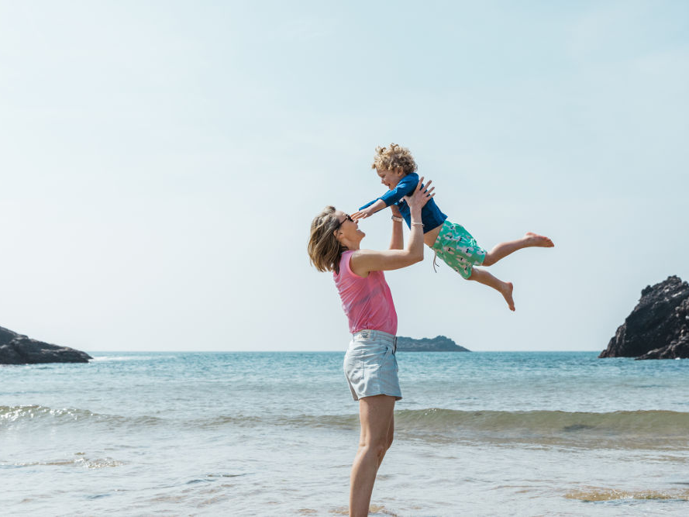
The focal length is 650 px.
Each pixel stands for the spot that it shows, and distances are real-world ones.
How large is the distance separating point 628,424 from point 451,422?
303 cm

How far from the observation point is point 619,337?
60002 mm

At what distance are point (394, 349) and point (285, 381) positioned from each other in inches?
798

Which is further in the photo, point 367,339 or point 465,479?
point 465,479

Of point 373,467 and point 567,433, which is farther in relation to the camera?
point 567,433

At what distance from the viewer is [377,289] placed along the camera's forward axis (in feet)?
12.3

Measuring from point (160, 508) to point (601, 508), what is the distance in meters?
3.59

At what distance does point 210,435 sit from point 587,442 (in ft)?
18.7

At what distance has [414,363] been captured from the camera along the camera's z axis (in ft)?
160

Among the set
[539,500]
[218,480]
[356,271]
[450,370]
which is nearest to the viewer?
[356,271]

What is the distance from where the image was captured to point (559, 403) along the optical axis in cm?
1460

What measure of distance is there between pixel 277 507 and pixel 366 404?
7.24ft

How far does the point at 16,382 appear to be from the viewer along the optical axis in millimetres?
24672

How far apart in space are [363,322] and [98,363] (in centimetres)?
5506

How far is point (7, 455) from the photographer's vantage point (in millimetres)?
8334

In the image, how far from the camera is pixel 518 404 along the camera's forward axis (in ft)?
46.8

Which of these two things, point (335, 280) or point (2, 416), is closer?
point (335, 280)

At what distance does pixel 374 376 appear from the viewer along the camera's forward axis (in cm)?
364

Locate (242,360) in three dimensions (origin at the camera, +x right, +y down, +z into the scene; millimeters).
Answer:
(-9299, 9385, 59678)

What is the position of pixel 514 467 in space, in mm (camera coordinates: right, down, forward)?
(1900, 2333, 7215)

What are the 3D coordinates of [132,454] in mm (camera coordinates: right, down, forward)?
(-2664, 2462, 8199)

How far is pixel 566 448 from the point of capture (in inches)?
349

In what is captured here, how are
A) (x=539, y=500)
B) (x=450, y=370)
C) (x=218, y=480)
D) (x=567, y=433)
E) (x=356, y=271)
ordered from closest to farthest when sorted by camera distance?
(x=356, y=271) < (x=539, y=500) < (x=218, y=480) < (x=567, y=433) < (x=450, y=370)
